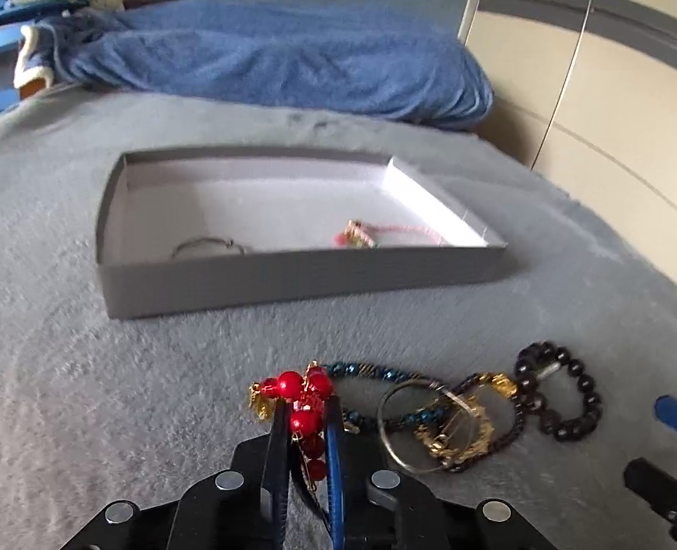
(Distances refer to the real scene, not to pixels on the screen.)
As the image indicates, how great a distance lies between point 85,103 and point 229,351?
745 millimetres

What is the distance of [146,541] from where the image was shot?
0.052 m

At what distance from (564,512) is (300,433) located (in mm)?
147

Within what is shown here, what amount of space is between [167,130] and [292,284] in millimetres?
401

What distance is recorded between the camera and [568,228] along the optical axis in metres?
0.538

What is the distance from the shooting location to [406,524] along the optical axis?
0.059 m

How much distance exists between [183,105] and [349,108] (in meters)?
0.449

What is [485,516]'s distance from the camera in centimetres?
6.0

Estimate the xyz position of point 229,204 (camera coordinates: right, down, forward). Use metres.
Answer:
(-0.090, -0.061, 0.291)

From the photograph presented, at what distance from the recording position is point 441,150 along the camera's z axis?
0.730m

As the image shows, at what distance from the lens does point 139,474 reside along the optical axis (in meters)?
0.105

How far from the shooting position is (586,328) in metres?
0.279

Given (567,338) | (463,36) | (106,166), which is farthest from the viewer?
(463,36)

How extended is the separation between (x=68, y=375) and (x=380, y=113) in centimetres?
96.4

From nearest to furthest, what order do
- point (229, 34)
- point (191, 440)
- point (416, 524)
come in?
point (416, 524) < point (191, 440) < point (229, 34)

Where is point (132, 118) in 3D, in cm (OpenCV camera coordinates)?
(-33.8, -28.0, 50.0)

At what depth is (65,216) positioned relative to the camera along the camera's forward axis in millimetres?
230

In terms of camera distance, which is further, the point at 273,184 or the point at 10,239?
the point at 273,184

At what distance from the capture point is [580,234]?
1.744 ft

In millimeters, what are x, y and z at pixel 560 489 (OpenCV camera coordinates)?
(120, 105, 136)

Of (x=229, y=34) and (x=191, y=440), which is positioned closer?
(x=191, y=440)

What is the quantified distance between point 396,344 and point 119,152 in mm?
386

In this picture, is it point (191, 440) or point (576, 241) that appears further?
point (576, 241)
